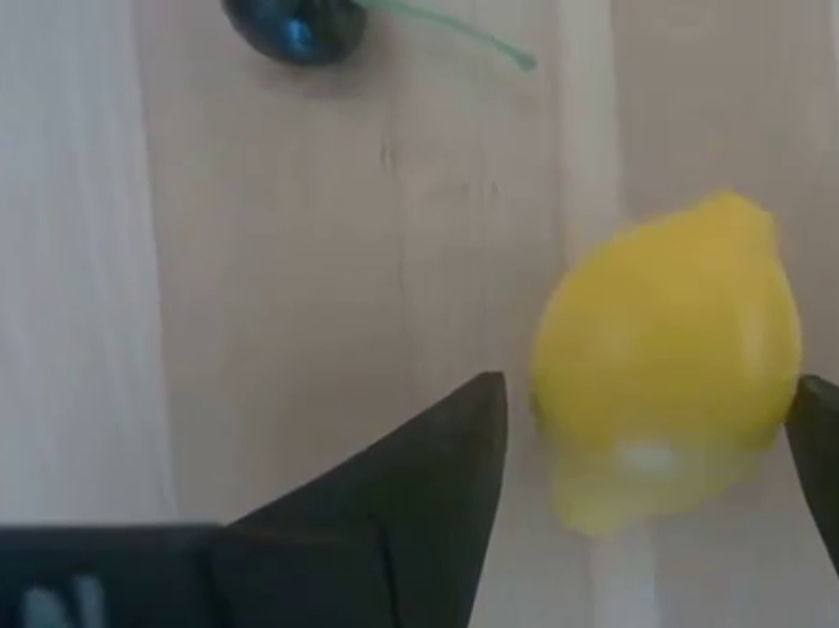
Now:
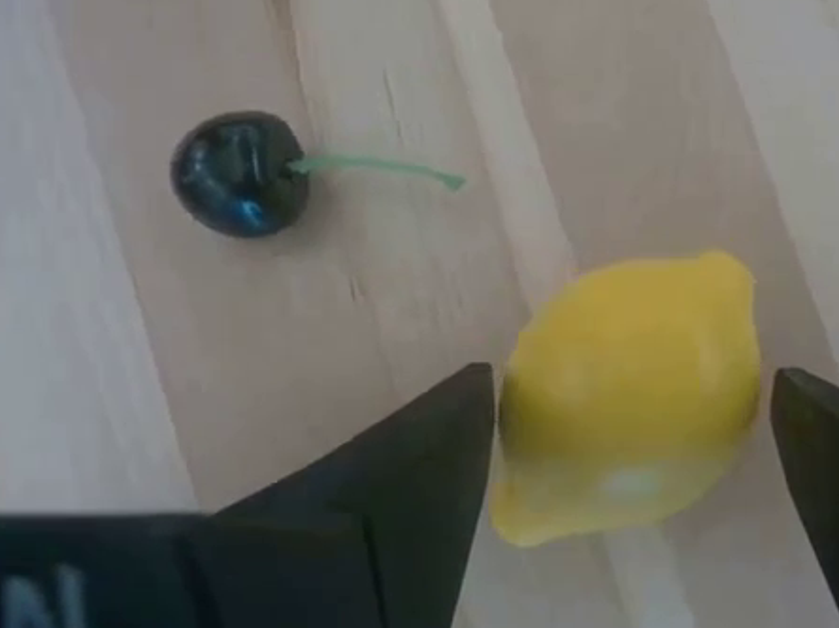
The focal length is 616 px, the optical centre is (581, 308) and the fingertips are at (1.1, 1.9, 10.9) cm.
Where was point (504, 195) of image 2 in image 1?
[571, 92]
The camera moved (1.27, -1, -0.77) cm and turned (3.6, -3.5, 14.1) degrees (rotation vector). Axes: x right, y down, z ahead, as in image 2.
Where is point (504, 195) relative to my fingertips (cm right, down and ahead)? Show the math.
Match in image 1: (571, 92)
Lens distortion: small
Without the rotation = (571, 92) rotated by (-3.6, 3.5, -14.1) degrees = (562, 139)
Disparity in x = 562 − 504 = 58 px
Pixels from centre = 562 − 581 = -19 px
Depth = (focal length × move right − pixels from centre × move ahead) / disparity = (616 × 1.27 − (-19) × (-0.77)) / 58 = (782.32 − 14.63) / 58 = 767.69 / 58 = 13.2 cm
Right of the camera = (x − centre x) × depth / focal length = (504 − 581) × 13.2 / 616 = -1.6 cm
Down from the camera = (y − centre y) × depth / focal length = (195 − 308) × 13.2 / 616 = -2.4 cm
From the fingertips = (right, down, depth) − fingertips = (-1.6, -2.4, 13.2) − (1.1, 1.9, 10.9) = (-2.7, -4.3, 2.3) cm
Would the fingertips close on that exact spot? no
